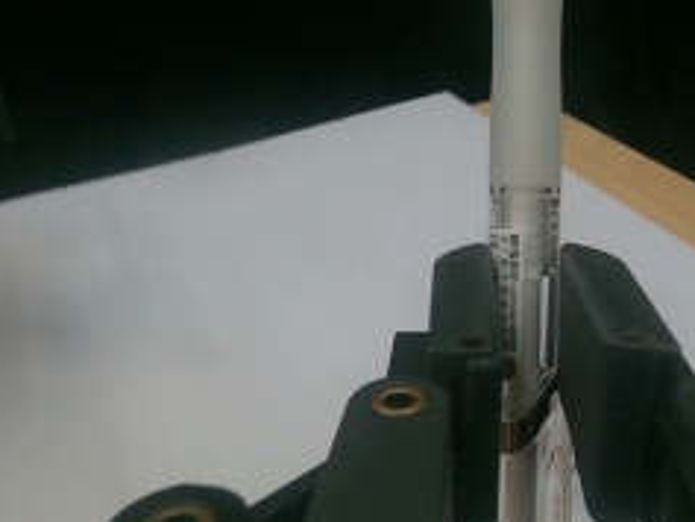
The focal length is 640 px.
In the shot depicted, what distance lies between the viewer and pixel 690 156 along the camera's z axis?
154.8cm

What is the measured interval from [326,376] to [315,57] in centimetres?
77.3

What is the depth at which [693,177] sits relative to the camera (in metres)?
1.568

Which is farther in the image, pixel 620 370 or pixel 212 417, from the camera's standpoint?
pixel 212 417

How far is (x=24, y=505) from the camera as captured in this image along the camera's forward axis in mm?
325

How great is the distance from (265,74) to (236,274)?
624 millimetres

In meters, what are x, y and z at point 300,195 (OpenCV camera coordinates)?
(-0.036, -0.054, 0.539)

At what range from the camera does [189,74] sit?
95.7cm

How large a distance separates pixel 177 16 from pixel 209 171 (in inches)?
17.08

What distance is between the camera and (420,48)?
43.60 inches

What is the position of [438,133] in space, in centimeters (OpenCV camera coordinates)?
(8.8, -12.3, 60.6)

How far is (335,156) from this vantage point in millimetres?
589

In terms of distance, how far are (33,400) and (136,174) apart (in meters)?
0.264

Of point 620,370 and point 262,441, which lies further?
point 262,441

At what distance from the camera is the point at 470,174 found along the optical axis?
536 mm

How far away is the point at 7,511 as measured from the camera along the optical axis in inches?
12.79

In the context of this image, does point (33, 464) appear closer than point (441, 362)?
No
